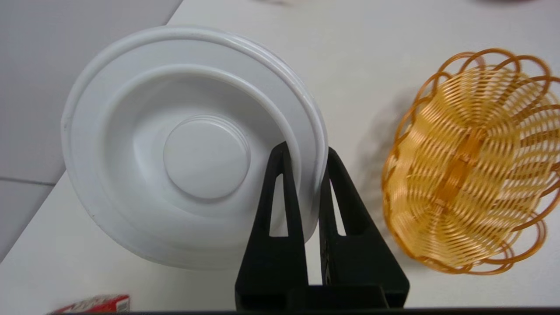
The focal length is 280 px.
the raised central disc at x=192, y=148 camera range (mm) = 178
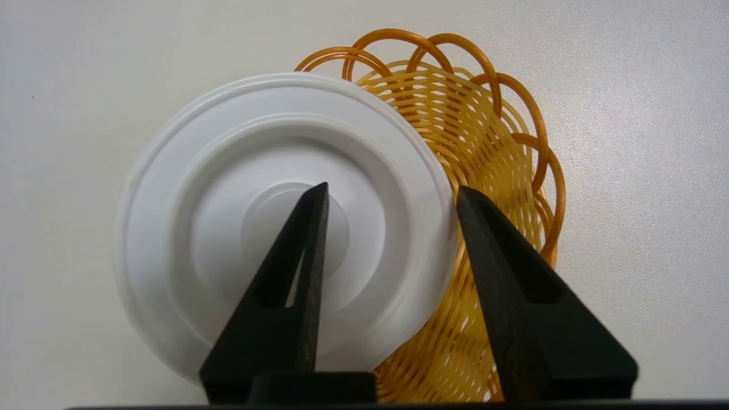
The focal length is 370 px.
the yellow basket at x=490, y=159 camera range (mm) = 148
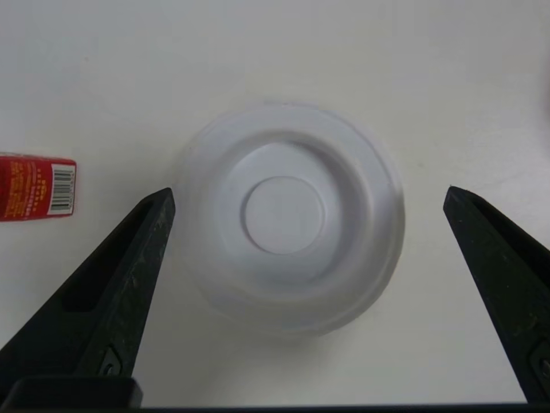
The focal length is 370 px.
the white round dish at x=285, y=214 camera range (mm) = 186
